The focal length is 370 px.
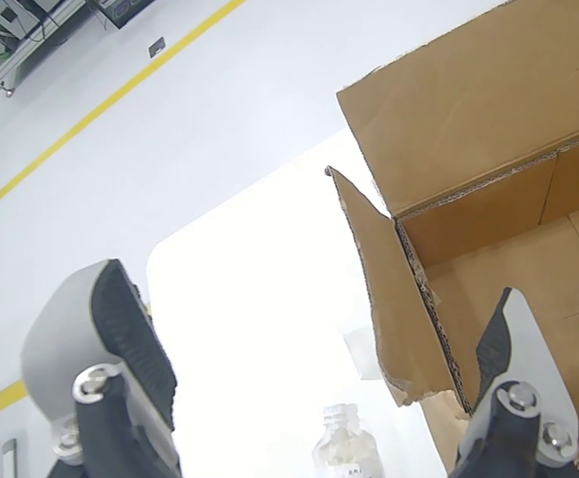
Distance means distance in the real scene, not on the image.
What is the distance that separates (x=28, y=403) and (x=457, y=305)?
199.0 cm

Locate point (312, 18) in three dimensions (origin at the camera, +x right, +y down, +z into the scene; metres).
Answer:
(0.106, -1.020, 1.766)

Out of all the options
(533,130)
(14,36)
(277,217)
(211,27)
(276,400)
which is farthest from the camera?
(14,36)

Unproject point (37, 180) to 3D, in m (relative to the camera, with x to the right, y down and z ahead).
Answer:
(-1.575, -0.366, 2.375)

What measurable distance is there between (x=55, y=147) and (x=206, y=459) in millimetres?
2499

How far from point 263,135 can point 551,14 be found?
4.675 ft

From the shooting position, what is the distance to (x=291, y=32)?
1.797 m

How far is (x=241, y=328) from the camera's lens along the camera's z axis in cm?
56.2

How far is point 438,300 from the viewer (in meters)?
0.440

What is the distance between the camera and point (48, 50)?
3071 mm

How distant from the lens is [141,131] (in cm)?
203.9

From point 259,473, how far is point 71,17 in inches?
148.25

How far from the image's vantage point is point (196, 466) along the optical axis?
1.672 ft

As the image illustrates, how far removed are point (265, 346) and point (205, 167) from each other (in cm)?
131.7

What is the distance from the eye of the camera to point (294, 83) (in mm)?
1657

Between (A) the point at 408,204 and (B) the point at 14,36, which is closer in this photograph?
(A) the point at 408,204

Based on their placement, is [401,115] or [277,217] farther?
[277,217]

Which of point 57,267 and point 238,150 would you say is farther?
point 57,267

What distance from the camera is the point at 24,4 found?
269.3cm

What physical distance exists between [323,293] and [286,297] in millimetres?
59

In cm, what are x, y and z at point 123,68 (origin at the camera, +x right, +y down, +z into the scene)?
(-102.4, -104.7, 238.3)

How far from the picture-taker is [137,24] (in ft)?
8.237

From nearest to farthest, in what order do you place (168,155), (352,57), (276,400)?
(276,400) < (352,57) < (168,155)
